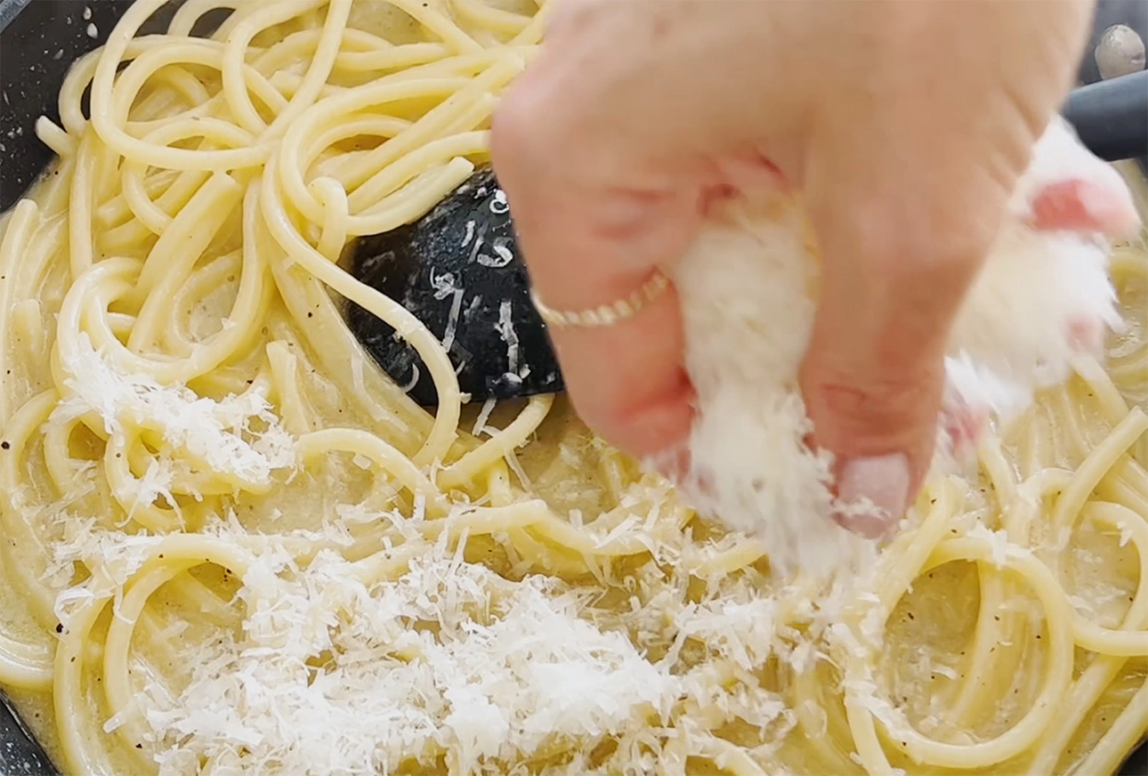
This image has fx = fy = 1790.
How far from the ring band @ column 604, row 310 is the black silicone spatula @ column 459, row 299? Tell me briefly.
Answer:
Looks like 134 mm.
Need to know how long the ring band is before moving on. Tell me briefly.
Answer:
Roughly 17 mm at its longest.
